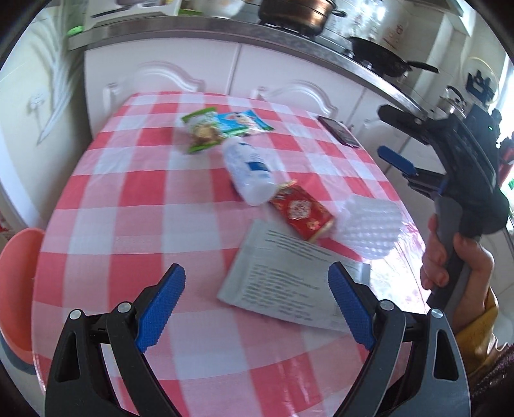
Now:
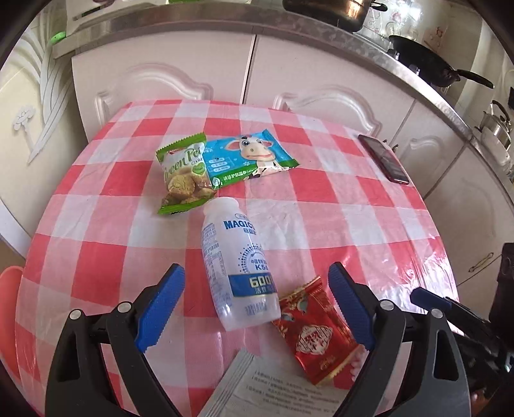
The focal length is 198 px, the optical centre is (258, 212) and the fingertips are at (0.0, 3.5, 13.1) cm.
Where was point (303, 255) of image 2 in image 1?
[283, 173]
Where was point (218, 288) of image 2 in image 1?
[240, 170]
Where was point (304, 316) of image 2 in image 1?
[291, 197]
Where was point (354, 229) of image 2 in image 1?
[316, 165]
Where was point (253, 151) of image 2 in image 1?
[244, 120]
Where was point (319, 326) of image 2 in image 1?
[302, 201]
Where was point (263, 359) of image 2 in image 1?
[270, 224]
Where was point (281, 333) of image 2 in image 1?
[278, 207]
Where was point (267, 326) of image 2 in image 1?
[268, 204]
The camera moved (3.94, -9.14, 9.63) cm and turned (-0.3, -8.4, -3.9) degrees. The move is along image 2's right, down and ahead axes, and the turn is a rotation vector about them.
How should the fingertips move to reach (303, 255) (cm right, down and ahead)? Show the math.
In image 1: (283, 173)
Lens distortion: small
Corrected for the turn = (283, 173) rotated by (0.3, 8.4, 3.9) degrees = (316, 174)
Parallax in y = 174 − 255 = -81 px
Pixels from centre = 174 − 212 = -38 px
Depth = (focal length × move down − pixels from centre × move ahead) / parallax = (198 × (-9.14) − (-38) × 9.63) / (-81) = (-1809.72 − (-365.94)) / (-81) = -1443.78 / (-81) = 17.8 cm
Right of the camera ≈ 4.2 cm
Down from the camera ≈ 4.0 cm
From the fingertips = (right, down, depth) − fingertips = (4.2, 4.0, 17.8) − (0.0, 3.5, 13.1) = (4.2, 0.5, 4.7) cm
Would closing now pinch that exact spot? no
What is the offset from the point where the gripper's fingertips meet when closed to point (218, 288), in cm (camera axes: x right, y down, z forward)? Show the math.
In image 1: (240, 170)
Lens distortion: small
Corrected for the turn = (240, 170) rotated by (0.3, 8.4, 3.9) degrees = (272, 169)
Parallax in y = 169 − 288 = -119 px
Pixels from centre = 169 − 212 = -43 px
Depth = (focal length × move down − pixels from centre × move ahead) / parallax = (198 × (-9.14) − (-43) × 9.63) / (-119) = (-1809.72 − (-414.09)) / (-119) = -1395.63 / (-119) = 11.7 cm
Right of the camera ≈ -2.5 cm
Down from the camera ≈ 4.9 cm
From the fingertips = (right, down, depth) − fingertips = (-2.5, 4.9, 11.7) − (0.0, 3.5, 13.1) = (-2.5, 1.4, -1.4) cm
Would closing now pinch that exact spot? maybe
